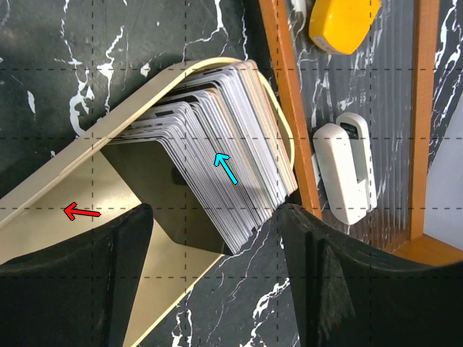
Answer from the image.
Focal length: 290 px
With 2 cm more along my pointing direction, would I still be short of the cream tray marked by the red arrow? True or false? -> false
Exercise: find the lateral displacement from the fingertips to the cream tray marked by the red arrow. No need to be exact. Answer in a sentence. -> The lateral shift required before the jaws line up with the cream tray marked by the red arrow is 9 cm to the left.
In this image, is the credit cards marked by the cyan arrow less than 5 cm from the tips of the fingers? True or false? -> true
